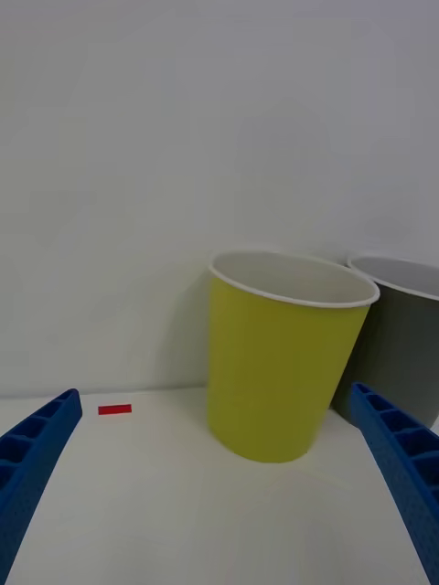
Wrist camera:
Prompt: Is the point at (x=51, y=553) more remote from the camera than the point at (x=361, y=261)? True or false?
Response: False.

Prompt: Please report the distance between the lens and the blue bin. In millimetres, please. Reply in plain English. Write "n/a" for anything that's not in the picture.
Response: n/a

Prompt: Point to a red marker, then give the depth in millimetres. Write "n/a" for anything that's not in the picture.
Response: (x=114, y=409), 503 mm

